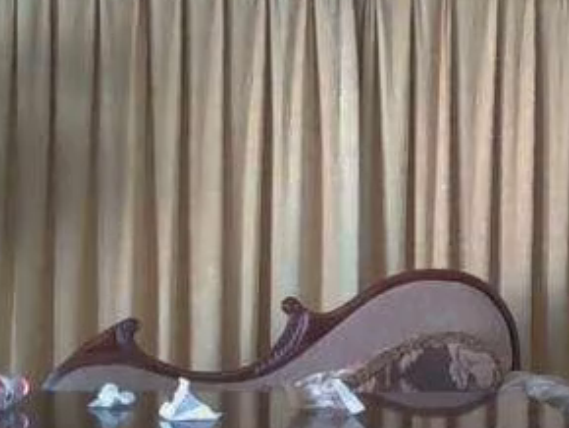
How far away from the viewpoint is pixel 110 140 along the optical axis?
3.35 meters

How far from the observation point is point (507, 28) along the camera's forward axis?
3.34 m

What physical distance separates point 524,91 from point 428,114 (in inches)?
17.09

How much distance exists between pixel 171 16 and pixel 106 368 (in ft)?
5.00

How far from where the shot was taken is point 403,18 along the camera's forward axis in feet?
10.98

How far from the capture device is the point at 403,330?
2597 millimetres

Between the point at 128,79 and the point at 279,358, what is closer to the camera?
the point at 279,358

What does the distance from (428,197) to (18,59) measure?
5.870ft

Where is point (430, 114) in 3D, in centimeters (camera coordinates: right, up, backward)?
(63.6, 42.8, -332.9)

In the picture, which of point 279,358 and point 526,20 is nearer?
point 279,358

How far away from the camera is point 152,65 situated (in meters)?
3.37

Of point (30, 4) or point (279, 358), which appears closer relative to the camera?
point (279, 358)

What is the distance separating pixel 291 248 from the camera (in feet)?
10.64

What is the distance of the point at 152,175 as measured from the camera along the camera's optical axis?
10.919ft

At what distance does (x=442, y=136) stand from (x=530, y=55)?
53.4 cm

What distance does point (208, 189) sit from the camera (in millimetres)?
3289

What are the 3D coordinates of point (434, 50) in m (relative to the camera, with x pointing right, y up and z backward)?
(0.653, 0.707, -3.350)

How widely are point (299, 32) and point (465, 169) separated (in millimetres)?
913

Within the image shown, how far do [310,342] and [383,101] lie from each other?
3.859 feet

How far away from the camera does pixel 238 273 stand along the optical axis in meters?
3.27

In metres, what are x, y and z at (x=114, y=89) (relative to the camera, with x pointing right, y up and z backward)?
(-0.690, 0.508, -3.364)
